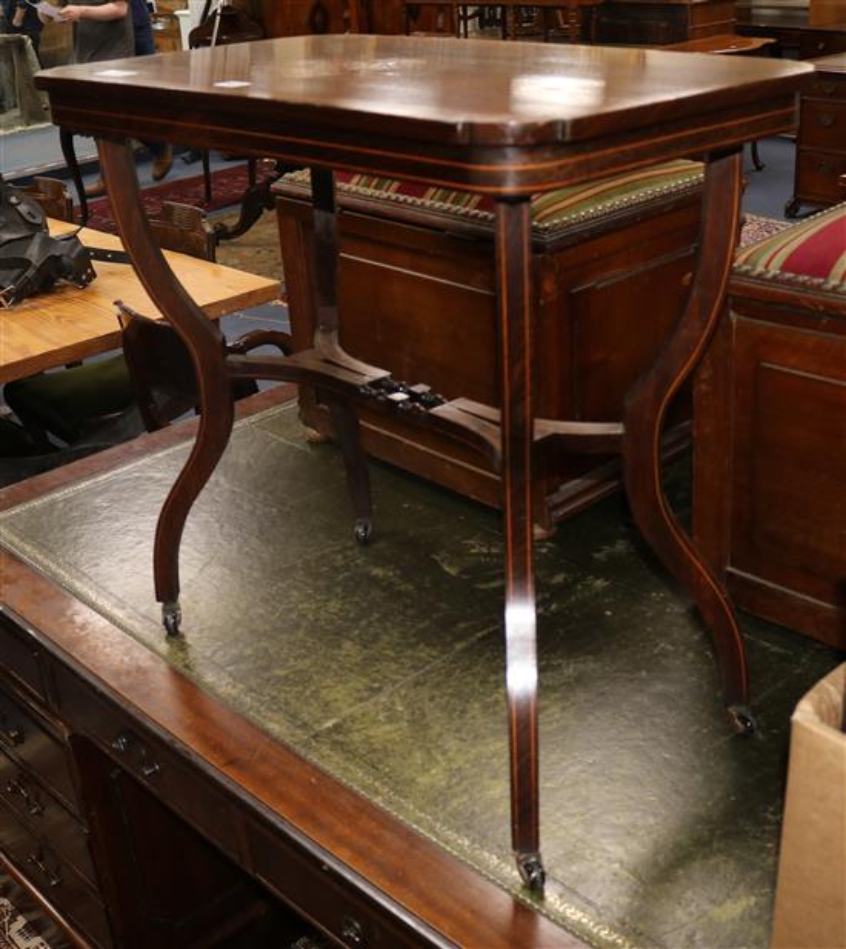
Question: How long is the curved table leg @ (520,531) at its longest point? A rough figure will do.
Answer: 0.7 metres

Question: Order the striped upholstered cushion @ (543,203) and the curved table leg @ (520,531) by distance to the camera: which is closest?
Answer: the curved table leg

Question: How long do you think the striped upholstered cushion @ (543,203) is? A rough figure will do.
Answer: 0.6 metres

